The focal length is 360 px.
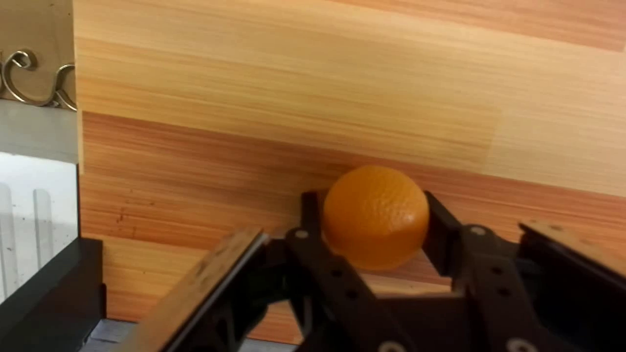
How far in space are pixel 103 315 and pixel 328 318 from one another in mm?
166

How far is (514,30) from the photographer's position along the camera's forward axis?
14.9 cm

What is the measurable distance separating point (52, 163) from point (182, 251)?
0.238 feet

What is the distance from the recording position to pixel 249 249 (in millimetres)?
113

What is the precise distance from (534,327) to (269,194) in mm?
123

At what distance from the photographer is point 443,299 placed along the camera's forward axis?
0.094m

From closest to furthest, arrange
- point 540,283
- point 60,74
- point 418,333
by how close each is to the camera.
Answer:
point 418,333 < point 540,283 < point 60,74

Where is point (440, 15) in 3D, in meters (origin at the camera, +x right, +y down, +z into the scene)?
(0.052, -0.067, 0.148)

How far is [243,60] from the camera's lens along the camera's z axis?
15.4cm

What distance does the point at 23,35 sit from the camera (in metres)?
0.243

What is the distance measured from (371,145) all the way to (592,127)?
0.327 ft

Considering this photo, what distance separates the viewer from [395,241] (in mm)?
138

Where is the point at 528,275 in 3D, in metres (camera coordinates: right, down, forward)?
(0.069, 0.031, 0.115)

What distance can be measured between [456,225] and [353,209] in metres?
0.038

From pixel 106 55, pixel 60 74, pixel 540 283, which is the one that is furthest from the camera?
pixel 60 74

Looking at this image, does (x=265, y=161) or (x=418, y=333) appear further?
(x=265, y=161)

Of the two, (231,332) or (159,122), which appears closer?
(231,332)

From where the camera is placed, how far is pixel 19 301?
14.1 cm

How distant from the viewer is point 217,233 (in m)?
0.181

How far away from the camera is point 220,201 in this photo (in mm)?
176

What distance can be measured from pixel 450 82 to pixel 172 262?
161 mm

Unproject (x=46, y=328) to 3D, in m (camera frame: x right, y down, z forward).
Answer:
(-0.110, 0.062, 0.148)

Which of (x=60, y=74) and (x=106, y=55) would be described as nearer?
(x=106, y=55)
